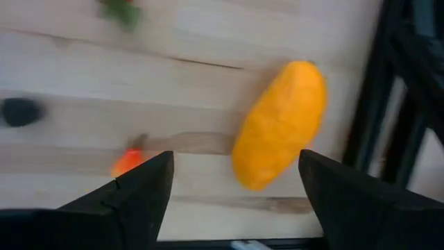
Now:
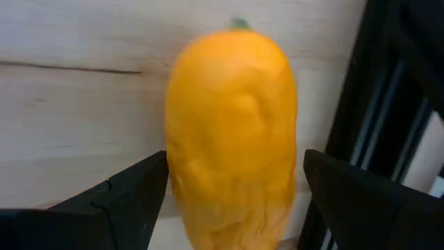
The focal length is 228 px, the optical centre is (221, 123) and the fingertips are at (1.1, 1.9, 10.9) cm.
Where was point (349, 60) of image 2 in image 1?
[363, 69]
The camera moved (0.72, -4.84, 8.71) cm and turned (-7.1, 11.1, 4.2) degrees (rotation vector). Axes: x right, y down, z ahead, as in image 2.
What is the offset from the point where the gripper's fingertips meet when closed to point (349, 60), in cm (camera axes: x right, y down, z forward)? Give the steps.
Same point in image 1: (363, 69)
Lens distortion: small
With the camera's turn undone = (363, 69) rotated by (7.1, -11.1, -4.2) degrees = (307, 36)
Shift in x = 307 - 349 = -42 px
Pixels from centre = 307 - 221 = 86 px
Depth = (focal length * move right - pixels from centre * move ahead) / shift = (228 * 0.72 - 86 * 8.71) / (-42) = (164.16 - 749.06) / (-42) = -584.9 / (-42) = 13.9 cm
Right of the camera = (x - centre x) * depth / focal length = (349 - 221) * 13.9 / 228 = 7.8 cm
Down from the camera = (y - centre y) * depth / focal length = (60 - 123) * 13.9 / 228 = -3.8 cm
Offset = (right, down, depth) - fingertips = (7.8, -3.8, 13.9) - (1.1, 1.9, 10.9) = (6.7, -5.7, 3.0) cm
Between the fingers? no
